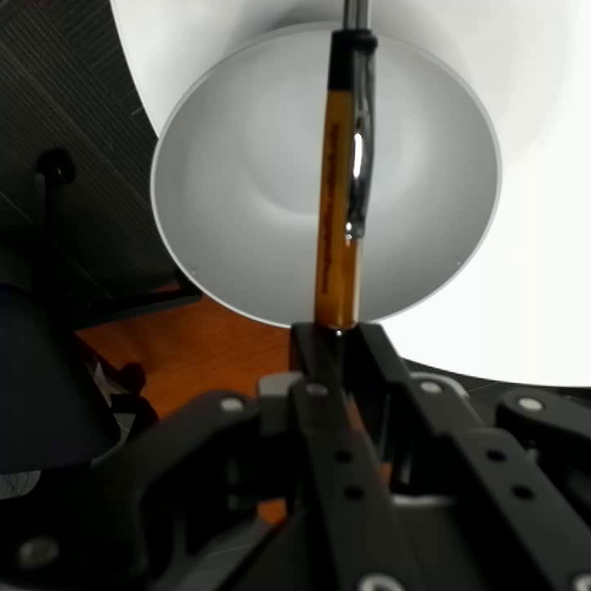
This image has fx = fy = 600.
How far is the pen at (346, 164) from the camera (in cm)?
14.7
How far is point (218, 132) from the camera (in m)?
0.335
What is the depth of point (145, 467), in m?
0.101
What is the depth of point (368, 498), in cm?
8.8
